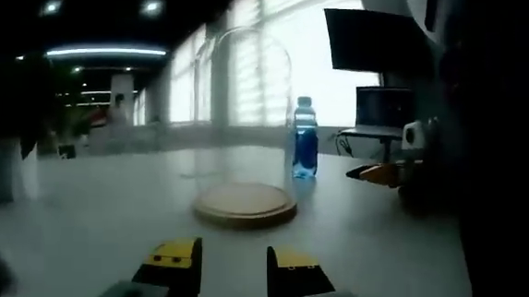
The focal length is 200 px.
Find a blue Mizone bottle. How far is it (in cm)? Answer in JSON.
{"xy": [305, 118], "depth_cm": 48.2}
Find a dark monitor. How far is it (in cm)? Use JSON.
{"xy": [383, 105], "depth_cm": 82.8}
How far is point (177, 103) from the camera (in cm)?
390.0
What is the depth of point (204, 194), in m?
0.338
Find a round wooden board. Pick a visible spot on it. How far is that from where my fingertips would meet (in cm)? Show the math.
Where the fingertips would meet: at (235, 231), depth: about 12.4 cm
Round wooden board: at (233, 206), depth: about 28.6 cm
Ahead = object depth - fingertip depth = 28.6 - 12.4 = 16.2 cm
Right of the fingertips: about -0.6 cm
Down from the fingertips: about 2.4 cm
Total distance = sqrt(ahead^2 + right^2 + down^2) = sqrt(16.2^2 + (-0.6)^2 + 2.4^2) = 16.4 cm
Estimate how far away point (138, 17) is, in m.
2.387
